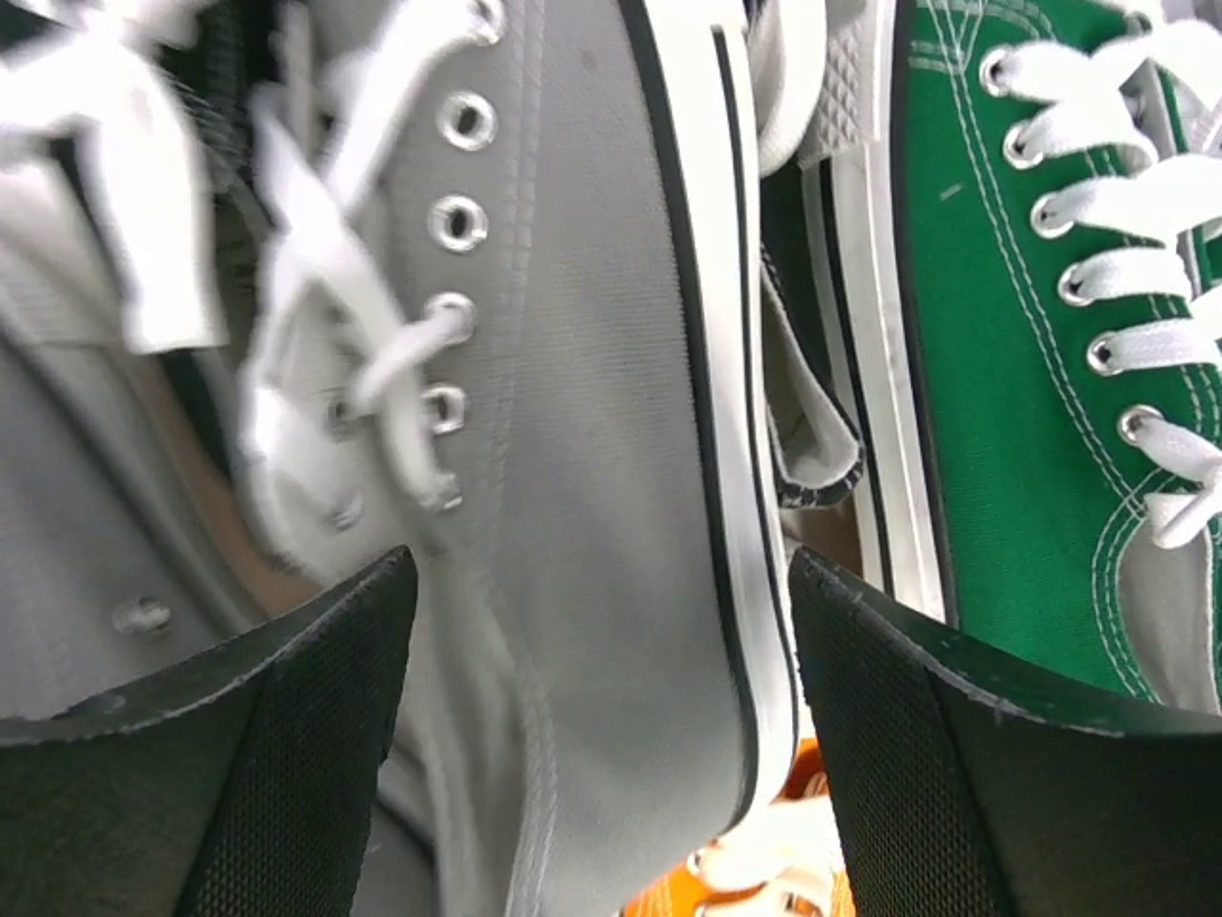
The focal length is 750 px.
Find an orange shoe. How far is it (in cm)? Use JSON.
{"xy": [778, 868], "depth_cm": 19.5}
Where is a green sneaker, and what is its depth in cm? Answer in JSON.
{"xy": [1016, 276], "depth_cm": 17.1}
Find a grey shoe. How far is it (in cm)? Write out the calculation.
Position in the image: (503, 381)
Edge pixels: (249, 471), (767, 434)
Size in pixels = sqrt((767 - 249)^2 + (471 - 434)^2) = 519 px
Physical size ≈ 9.4 cm
Distance = focal length * physical size / size in pixels = 750 * 9.4 / 519 = 13.6 cm
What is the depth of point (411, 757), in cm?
14.0
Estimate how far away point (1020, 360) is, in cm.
17.3
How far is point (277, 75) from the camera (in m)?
0.123
